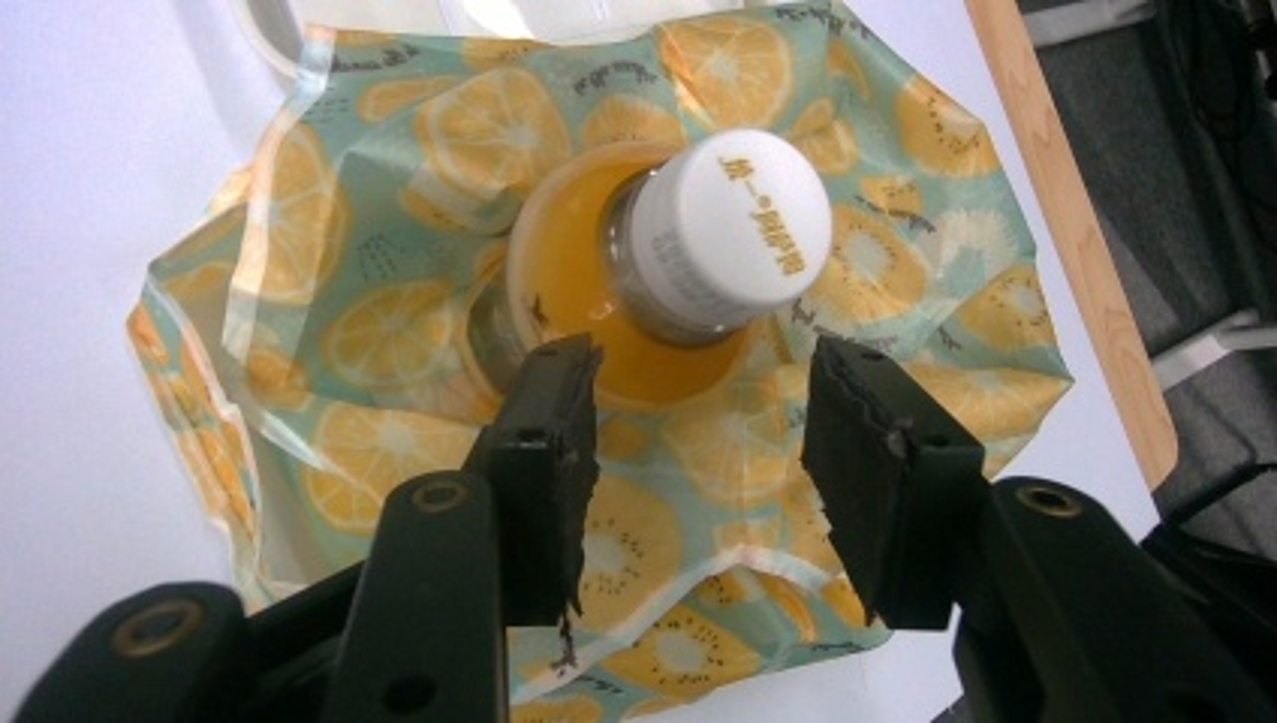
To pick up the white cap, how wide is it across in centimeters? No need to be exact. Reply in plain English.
Maybe 3 cm.

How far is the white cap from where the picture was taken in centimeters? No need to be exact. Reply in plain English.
The depth is 10 cm.

